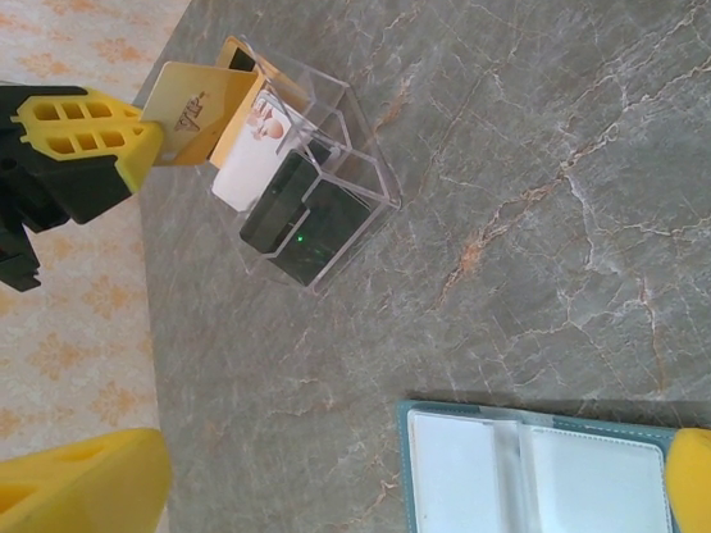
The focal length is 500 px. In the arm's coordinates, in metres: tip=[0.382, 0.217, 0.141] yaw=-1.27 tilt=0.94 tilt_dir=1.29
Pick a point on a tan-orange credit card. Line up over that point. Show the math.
Tan-orange credit card: pixel (195, 100)
Where the gripper would land: (679, 364)
Offset right in the image ≈ -0.217 m
Offset up in the image ≈ 0.126 m
Image right, in the arm's axes = (cos(yaw), sin(yaw)) = (cos(-1.27), sin(-1.27)) = (0.296, -0.955)
Image up, in the arm's axes = (-sin(yaw), cos(yaw)) = (0.955, 0.296)
Move = offset right · image right + offset up · image up = -0.217 · (0.296, -0.955) + 0.126 · (0.955, 0.296) = (0.056, 0.245) m
New position = tip + move = (0.382, 0.217) + (0.056, 0.245) = (0.438, 0.462) m
Length of the move = √(0.056² + 0.245²) = 0.251 m
Lined up before the move (within 0.02 m)? 0.251 ≥ 0.02, so no
